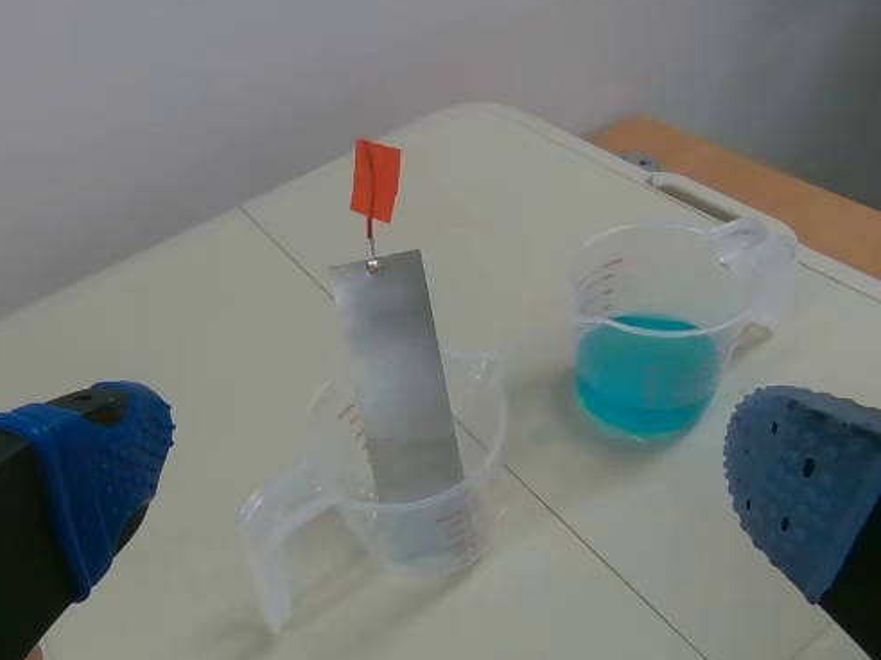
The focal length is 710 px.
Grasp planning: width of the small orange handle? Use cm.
2.0 cm.
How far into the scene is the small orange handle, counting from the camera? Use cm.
31.1 cm.
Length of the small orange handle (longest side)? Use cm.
3.5 cm.
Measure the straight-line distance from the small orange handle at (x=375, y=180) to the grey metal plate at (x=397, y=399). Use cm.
10.4 cm.
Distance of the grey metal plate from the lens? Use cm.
34.7 cm.
